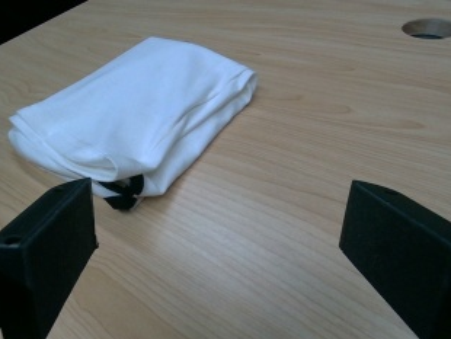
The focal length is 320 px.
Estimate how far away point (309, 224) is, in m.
0.190
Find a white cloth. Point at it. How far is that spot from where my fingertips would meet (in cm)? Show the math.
Where the fingertips would meet: pixel (213, 192), depth ≈ 11.2 cm
White cloth: pixel (131, 122), depth ≈ 25.7 cm
Ahead = object depth - fingertip depth = 25.7 - 11.2 = 14.5 cm
Right of the fingertips ≈ -5.5 cm
Down from the fingertips ≈ -4.8 cm
Distance = √(ahead² + right² + down²) = √(14.5² + (-5.5)² + (-4.8)²) = 16.2 cm
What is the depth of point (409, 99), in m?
0.253
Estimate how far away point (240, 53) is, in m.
0.353
